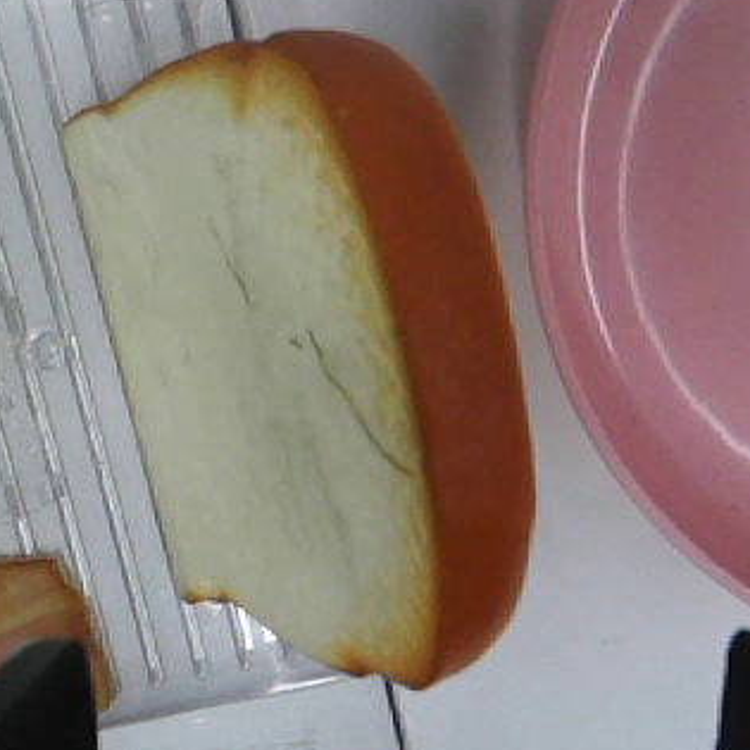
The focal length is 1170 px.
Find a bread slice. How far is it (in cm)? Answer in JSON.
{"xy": [282, 210], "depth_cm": 17.1}
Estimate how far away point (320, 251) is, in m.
0.163
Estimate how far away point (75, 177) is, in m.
0.260
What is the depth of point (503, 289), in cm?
15.9
